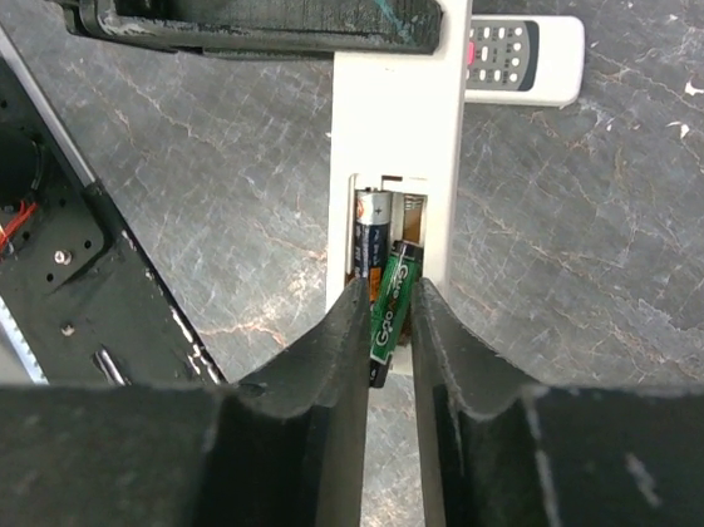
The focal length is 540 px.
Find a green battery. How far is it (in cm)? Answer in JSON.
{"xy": [408, 254], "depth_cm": 15.7}
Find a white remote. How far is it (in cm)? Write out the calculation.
Location: (526, 49)
Edge pixels: (523, 104), (527, 16)
Apparent span = √((527 − 523)² + (104 − 16)²) = 88 px
Physical span ≈ 5.4 cm
Distance from the camera = focal length × physical span ÷ apparent span = 540 × 5.4 ÷ 88 = 33.1 cm
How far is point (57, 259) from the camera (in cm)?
39.6
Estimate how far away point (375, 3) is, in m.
0.136
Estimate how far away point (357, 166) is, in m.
0.153
